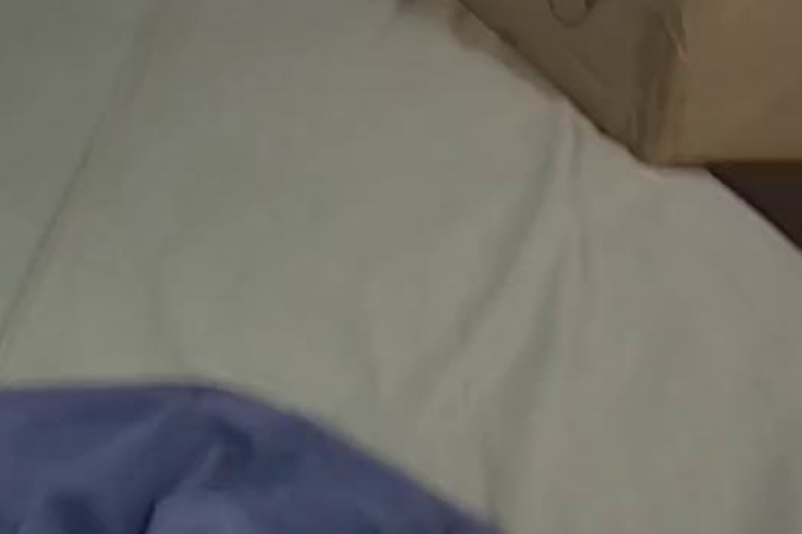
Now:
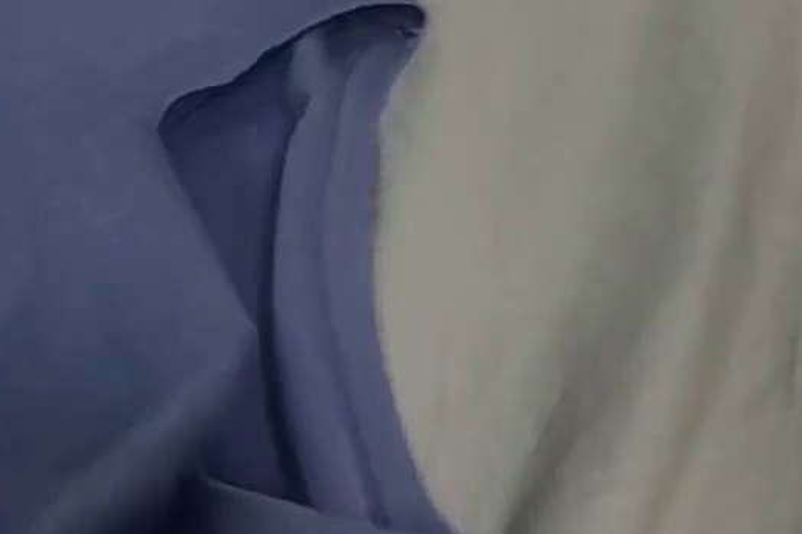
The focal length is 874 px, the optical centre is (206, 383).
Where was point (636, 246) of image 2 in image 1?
out of view
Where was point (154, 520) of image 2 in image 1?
out of view
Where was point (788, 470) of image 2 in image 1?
out of view
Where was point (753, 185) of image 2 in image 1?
out of view
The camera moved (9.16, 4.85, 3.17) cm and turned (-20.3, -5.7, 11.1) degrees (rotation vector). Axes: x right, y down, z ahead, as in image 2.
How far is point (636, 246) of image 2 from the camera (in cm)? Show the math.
Same point in image 1: out of view, so can't triangulate
Estimated depth ≈ 20.1 cm
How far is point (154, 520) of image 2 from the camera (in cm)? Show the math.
Same point in image 1: out of view, so can't triangulate
Estimated depth ≈ 19.3 cm
